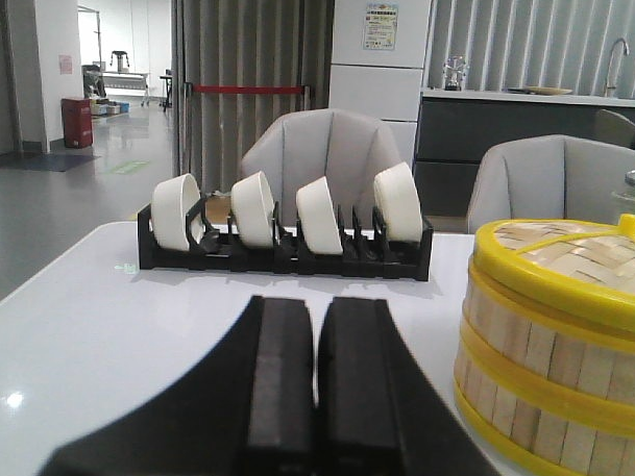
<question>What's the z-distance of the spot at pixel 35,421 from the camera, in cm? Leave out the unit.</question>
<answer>41.1</answer>
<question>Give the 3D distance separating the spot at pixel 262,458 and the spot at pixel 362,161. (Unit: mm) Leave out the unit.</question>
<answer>1479</answer>
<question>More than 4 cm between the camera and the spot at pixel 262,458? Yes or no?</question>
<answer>Yes.</answer>
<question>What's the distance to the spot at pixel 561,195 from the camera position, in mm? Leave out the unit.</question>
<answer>1119</answer>
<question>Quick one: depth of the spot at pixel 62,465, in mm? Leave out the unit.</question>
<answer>63</answer>
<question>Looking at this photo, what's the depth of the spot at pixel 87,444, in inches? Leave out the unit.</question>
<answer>2.6</answer>
